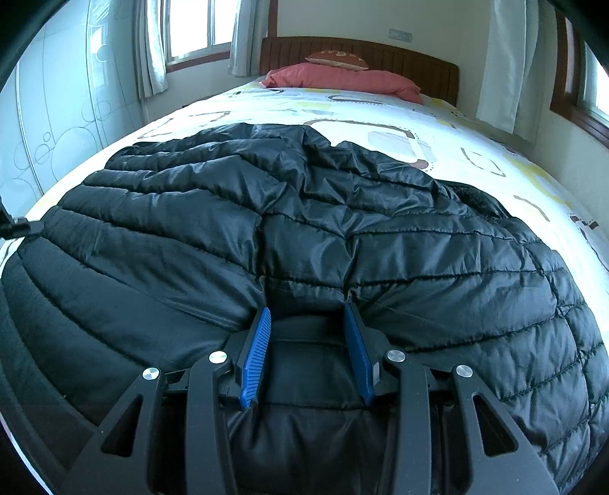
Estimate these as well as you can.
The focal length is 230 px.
**Question:** distance from camera to the large black quilted puffer jacket at (342, 236)? A rough figure will do.
**Answer:** About 16 centimeters

**Question:** Guess how far the pink pillow at (342, 82) is from the lens. A rough figure will do.
**Answer:** About 94 centimeters

**Question:** What distance is the patterned bedsheet at (380, 114) from the camera at? A rough figure will do.
**Answer:** About 56 centimeters

**Question:** Figure out whether pixel (141, 129) or pixel (132, 185) is nearer the camera.
**Answer:** Pixel (132, 185)

**Question:** Estimate the camera's range to pixel (114, 201). A rough figure will do.
**Answer:** About 14 centimeters

**Question:** Pixel (240, 172) — depth? A rough figure will do.
**Answer:** About 15 centimeters

**Question:** How far is pixel (402, 178) from me, looking through this camera? A rough figure will do.
**Answer:** About 20 centimeters

